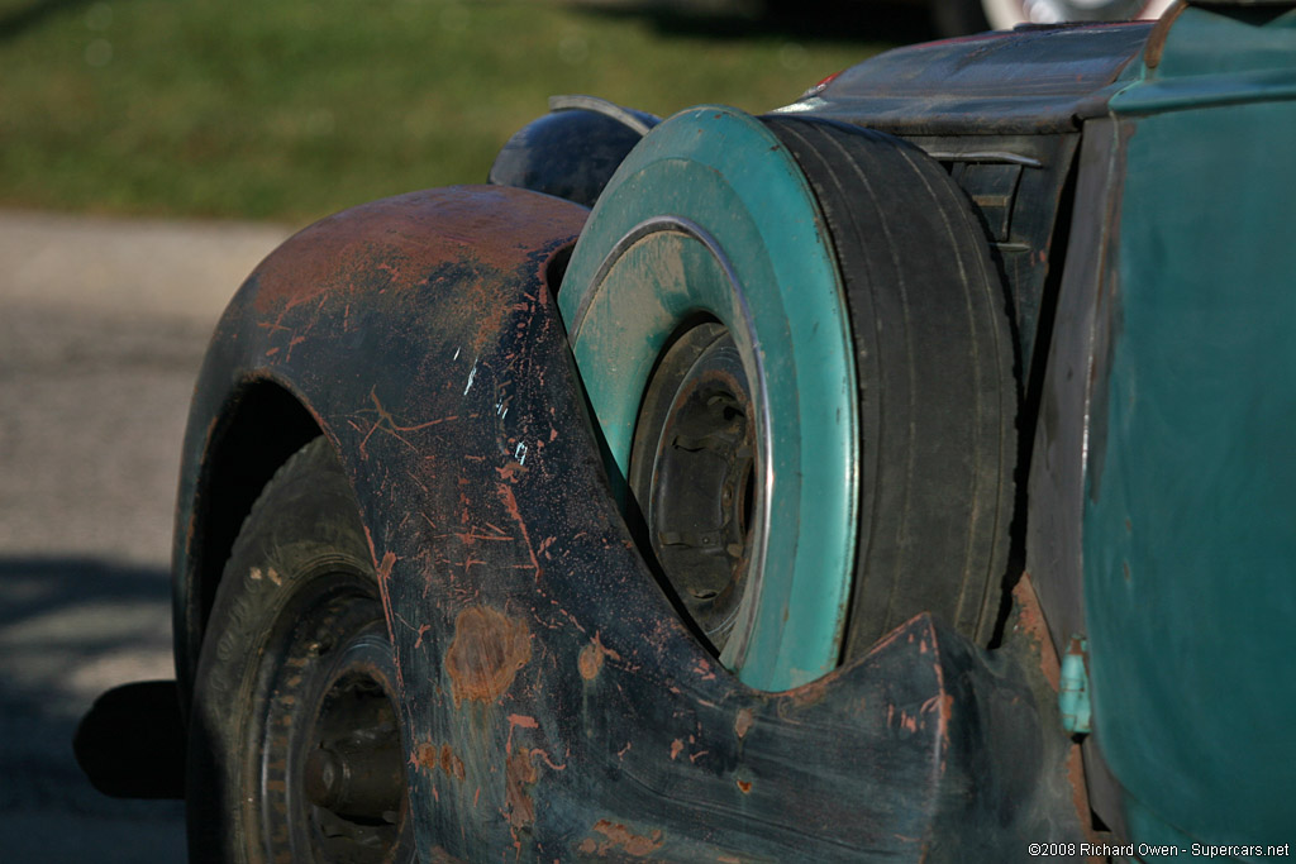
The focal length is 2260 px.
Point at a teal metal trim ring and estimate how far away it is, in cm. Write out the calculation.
Position in the image: (787, 344)
Opposite edges: (667, 122), (823, 671)
Size in pixels = √((823 - 667)² + (671 - 122)²) = 571 px
Actual size ≈ 64.2 cm
Distance from the camera = focal length · actual size / size in pixels = 2260 · 64.2 / 571 = 254.1 cm
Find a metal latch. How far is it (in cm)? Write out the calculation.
Position in the image: (1075, 688)
Opposite edges: (1075, 734), (1076, 636)
Size in pixels = √((1076 - 1075)² + (734 - 636)²) = 98 px
Actual size ≈ 10.1 cm
Distance from the camera = focal length · actual size / size in pixels = 2260 · 10.1 / 98 = 232.9 cm
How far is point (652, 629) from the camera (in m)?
2.616
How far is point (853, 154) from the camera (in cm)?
257.2
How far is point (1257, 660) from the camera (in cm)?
218.6
